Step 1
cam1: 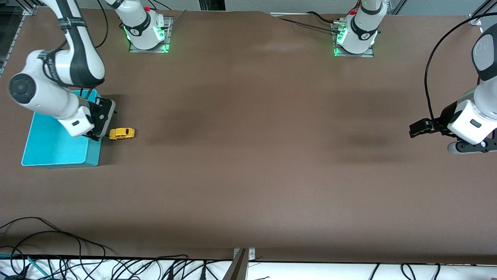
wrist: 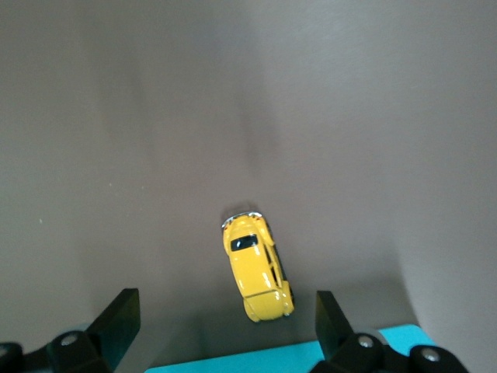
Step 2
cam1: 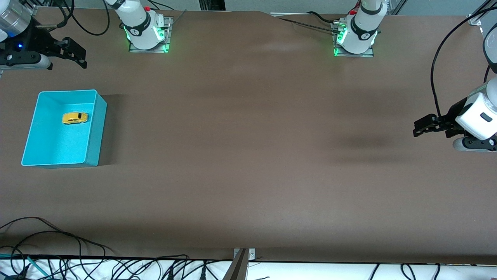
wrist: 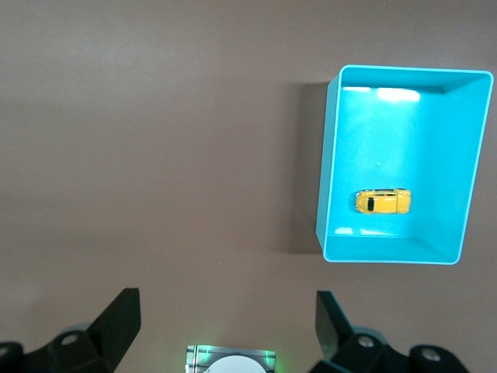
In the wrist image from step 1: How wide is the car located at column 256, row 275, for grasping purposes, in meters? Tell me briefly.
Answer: Something like 0.045 metres.
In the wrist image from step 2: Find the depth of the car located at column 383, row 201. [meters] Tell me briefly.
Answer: Its depth is about 0.559 metres.
